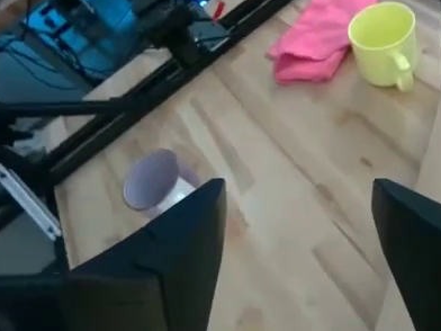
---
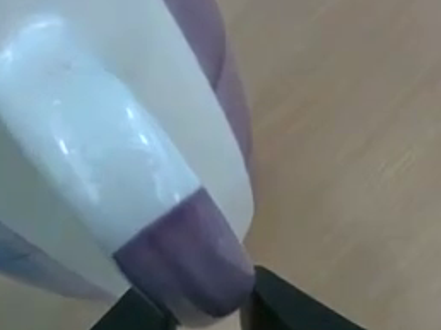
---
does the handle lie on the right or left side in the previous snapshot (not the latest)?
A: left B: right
B
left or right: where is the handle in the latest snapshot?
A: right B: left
B
